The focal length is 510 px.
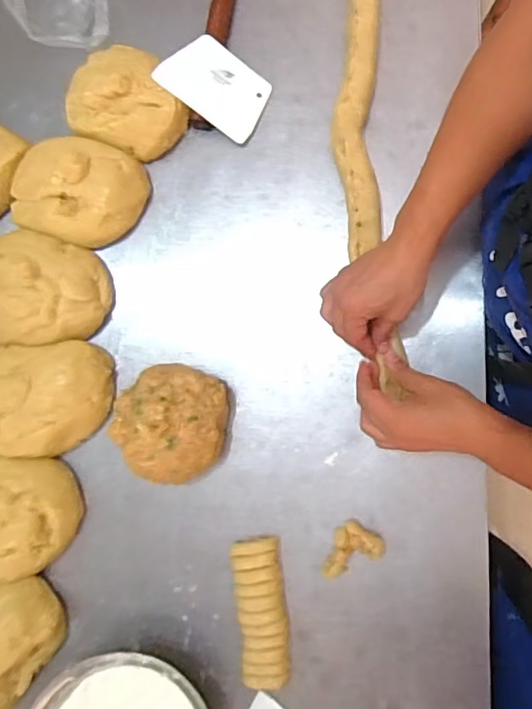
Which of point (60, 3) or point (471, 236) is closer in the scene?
point (471, 236)

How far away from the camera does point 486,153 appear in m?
0.397

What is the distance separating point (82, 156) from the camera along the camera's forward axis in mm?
608

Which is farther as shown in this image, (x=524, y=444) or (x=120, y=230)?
(x=120, y=230)

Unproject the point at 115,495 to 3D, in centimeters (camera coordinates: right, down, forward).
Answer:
(-15.5, 14.6, 64.1)

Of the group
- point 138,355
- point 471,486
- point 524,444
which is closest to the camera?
point 524,444

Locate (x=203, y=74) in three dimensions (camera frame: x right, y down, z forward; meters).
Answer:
(-0.075, -0.355, 0.613)

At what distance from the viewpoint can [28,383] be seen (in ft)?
2.025

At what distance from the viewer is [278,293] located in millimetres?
625

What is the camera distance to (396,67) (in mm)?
596

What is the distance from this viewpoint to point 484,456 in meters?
0.472

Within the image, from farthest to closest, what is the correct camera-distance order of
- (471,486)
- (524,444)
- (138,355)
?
1. (138,355)
2. (471,486)
3. (524,444)

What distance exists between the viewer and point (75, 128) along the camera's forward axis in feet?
2.090

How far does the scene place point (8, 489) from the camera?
0.616 m

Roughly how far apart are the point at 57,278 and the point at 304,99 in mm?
365

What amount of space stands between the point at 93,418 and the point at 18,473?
0.086 m

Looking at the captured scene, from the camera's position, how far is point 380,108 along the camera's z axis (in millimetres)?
597

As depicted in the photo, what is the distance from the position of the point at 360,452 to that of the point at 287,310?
0.186 metres

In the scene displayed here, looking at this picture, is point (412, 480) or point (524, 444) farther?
point (412, 480)

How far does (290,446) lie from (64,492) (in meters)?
0.244

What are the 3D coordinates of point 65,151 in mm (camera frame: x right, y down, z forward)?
(-224, -243, 612)

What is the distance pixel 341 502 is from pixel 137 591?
0.780ft

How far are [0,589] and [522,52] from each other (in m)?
0.710
